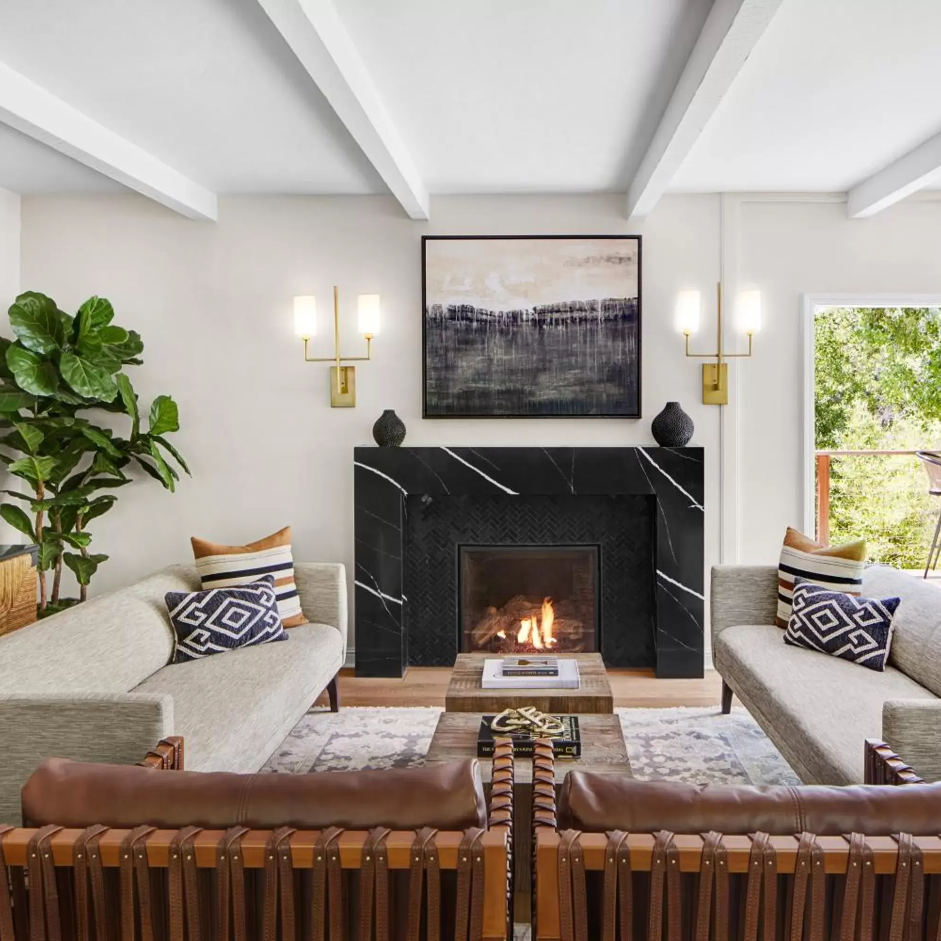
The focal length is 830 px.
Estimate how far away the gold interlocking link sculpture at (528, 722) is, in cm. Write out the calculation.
Endpoints: (493, 717), (566, 727)
Real size: about 22.6 cm
Size in pixels = sqrt((566 - 493)^2 + (727 - 717)^2) = 74 px
Depth = focal length * real size / size in pixels = 830 * 22.6 / 74 = 253.5 cm
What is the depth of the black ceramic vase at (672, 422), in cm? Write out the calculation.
Endpoints: (672, 401), (672, 447)
Real size: about 23.0 cm
Size in pixels = 447 - 401 = 46 px
Depth = focal length * real size / size in pixels = 830 * 23.0 / 46 = 415.0 cm
